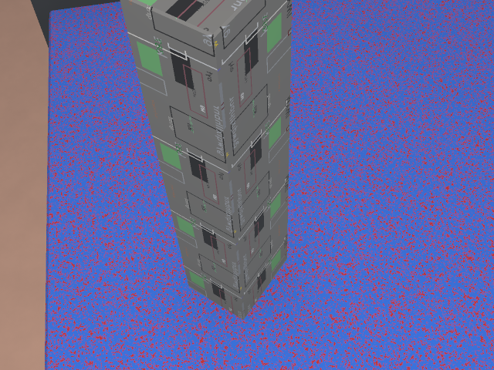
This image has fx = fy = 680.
If I drew a straight line from pixel (298, 147) to pixel (293, 250), how long would it be?
[A] 1.8 inches
[B] 2.9 inches
[C] 1.1 inches
Answer:
[B]
How far does pixel (447, 102) sit from pixel (273, 181)?
[A] 27.9 inches
[B] 7.7 inches
[C] 14.6 inches
[D] 4.0 inches
Answer:
[B]
Could you estimate how far pixel (53, 73) is from the camera?
[A] 28.9 inches
[B] 18.8 inches
Answer:
[B]
Tell me whether pixel (293, 250) is closer to the camera than pixel (273, 181).
[A] Yes
[B] No
Answer:
[B]
How far back from the lens is pixel (447, 102)?
[A] 10.7 inches
[B] 6.5 inches
[C] 3.9 inches
[D] 17.6 inches
Answer:
[D]
Which is closer to the camera if you compare pixel (259, 223) and pixel (298, 147)?
[A] pixel (259, 223)
[B] pixel (298, 147)
Answer:
[A]
Estimate how far from the lens pixel (121, 112) is.
[A] 17.9 inches
[B] 29.8 inches
[C] 49.6 inches
[D] 82.7 inches
Answer:
[A]
